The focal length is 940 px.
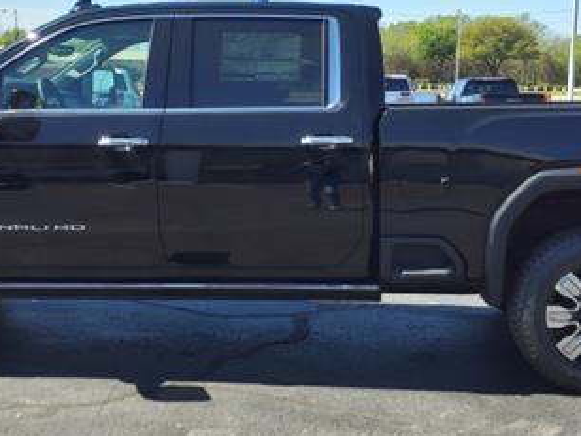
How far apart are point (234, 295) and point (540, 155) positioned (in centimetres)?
170

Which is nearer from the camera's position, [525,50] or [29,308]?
[29,308]

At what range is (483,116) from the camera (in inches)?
187

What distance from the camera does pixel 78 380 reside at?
4.99 m

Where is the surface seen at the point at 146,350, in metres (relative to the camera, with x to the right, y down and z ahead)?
(-0.85, 0.77, 5.53)

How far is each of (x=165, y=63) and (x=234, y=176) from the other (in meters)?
0.72

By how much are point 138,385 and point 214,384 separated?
15.4 inches

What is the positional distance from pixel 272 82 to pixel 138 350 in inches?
70.9

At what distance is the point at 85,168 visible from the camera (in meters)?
4.78

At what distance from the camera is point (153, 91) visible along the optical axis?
486cm

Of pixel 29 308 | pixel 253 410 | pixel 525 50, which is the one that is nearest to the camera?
pixel 253 410

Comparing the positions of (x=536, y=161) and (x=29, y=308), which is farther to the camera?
(x=29, y=308)

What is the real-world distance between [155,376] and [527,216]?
214cm

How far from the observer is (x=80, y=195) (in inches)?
189

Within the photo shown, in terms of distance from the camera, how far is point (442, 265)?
483 cm

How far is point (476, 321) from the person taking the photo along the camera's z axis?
6.35 m

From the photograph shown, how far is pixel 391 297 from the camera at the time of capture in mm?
6928

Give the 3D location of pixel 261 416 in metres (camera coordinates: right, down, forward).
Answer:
(-0.14, 0.94, 4.50)

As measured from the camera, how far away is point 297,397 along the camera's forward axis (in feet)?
15.6

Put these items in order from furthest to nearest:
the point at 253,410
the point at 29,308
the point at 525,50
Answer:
the point at 525,50
the point at 29,308
the point at 253,410

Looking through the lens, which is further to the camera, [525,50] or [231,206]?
[525,50]

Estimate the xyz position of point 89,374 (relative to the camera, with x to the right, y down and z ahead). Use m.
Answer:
(-1.09, 0.84, 5.09)

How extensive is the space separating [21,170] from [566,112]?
9.11 feet
